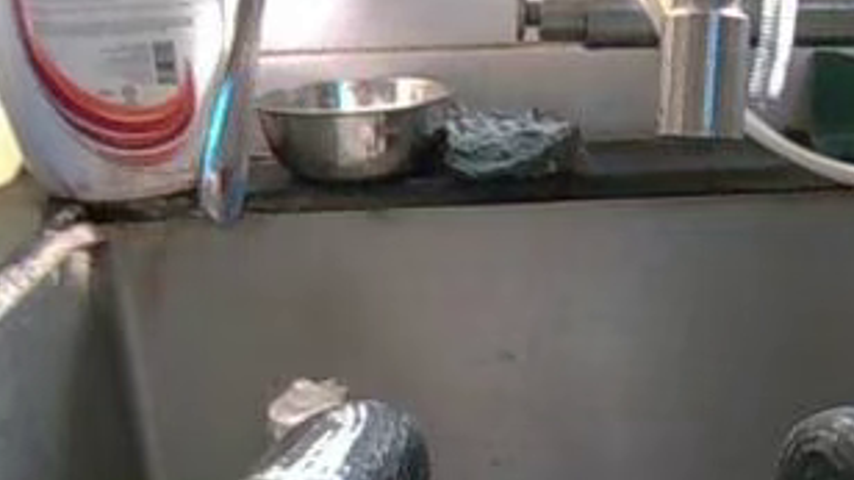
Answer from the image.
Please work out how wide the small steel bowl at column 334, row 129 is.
73 mm
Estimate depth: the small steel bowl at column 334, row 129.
452 mm
